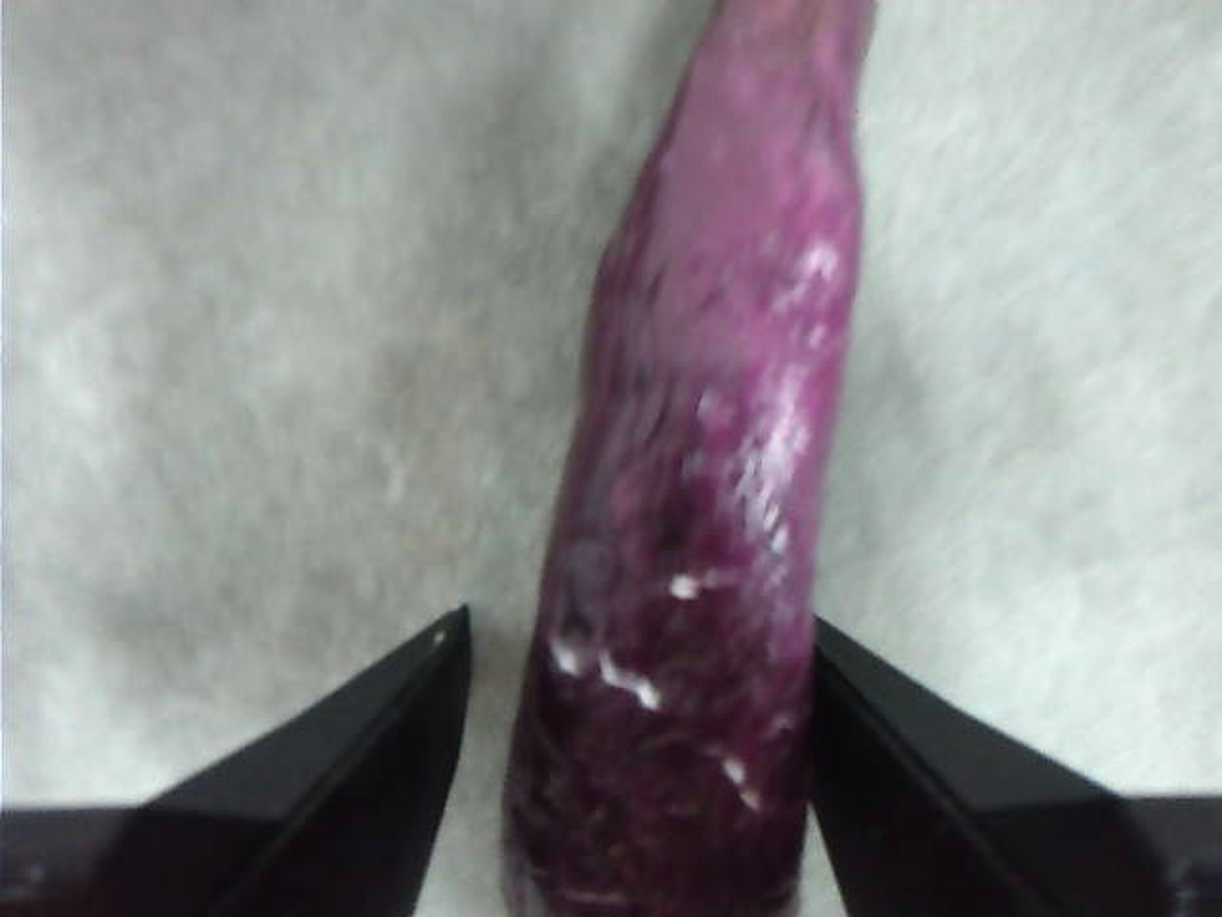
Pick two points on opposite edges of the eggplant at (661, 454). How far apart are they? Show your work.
Physical span ≈ 3.1 cm
Edge pixels: (572, 446), (824, 470)
Span in the image = √((824 − 572)² + (470 − 446)²) = 253 px
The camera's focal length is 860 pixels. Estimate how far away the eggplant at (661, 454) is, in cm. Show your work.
Distance = focal length × physical span / span in the image = 860 × 3.1 / 253 = 10.5 cm
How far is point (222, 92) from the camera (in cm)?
14.2
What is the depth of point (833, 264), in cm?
10.3
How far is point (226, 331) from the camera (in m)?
0.142
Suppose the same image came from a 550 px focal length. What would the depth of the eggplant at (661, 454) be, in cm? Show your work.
Distance = focal length × physical span / span in the image = 550 × 3.1 / 253 = 6.7 cm
